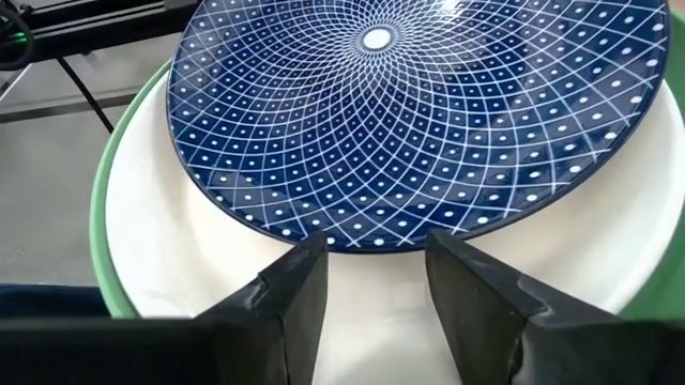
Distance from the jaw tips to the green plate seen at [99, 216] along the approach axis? approx. 0.035 m
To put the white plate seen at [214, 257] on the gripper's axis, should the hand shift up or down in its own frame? down
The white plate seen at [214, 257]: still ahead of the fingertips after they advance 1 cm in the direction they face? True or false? true
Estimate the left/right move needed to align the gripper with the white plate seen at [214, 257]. 0.064 m left
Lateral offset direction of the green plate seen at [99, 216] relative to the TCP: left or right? left
